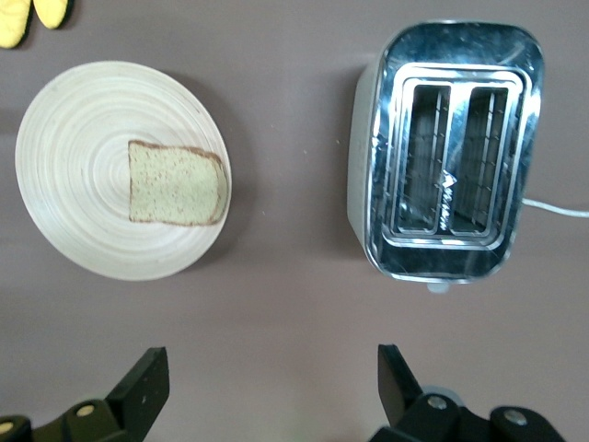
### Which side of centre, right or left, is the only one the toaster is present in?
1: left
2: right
2

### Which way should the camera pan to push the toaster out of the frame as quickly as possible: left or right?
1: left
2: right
1

